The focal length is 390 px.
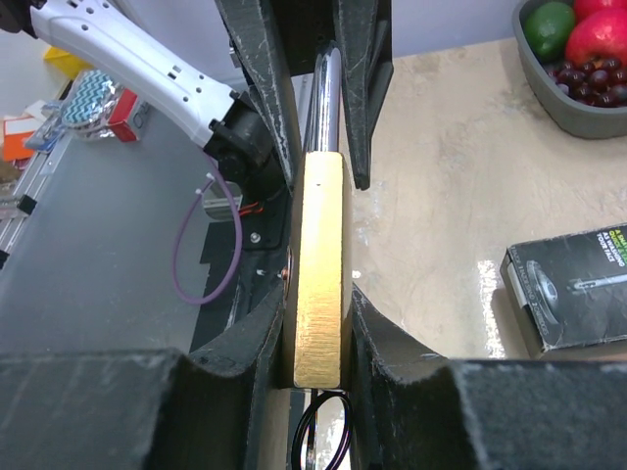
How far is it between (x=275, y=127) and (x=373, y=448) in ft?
0.37

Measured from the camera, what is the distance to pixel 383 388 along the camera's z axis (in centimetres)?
6.2

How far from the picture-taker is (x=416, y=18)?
1.983 feet

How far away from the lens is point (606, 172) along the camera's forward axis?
1.452ft

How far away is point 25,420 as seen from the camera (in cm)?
3.0

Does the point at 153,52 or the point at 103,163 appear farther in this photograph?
the point at 103,163

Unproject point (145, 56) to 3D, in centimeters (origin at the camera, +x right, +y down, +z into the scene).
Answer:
(-18.1, -19.0, 39.2)

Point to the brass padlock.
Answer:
(320,255)

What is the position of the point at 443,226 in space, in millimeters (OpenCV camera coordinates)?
(147, -17, 466)

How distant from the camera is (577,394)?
0.03 m

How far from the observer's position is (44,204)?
0.70 meters

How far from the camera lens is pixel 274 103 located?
0.14 m

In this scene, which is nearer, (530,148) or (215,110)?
(215,110)

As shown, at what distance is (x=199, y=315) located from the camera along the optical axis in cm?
48.8

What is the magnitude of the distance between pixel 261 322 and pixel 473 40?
2.214 feet

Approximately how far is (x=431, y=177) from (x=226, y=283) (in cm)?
29.2

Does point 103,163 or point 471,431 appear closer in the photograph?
point 471,431

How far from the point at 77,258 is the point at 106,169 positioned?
0.18 meters
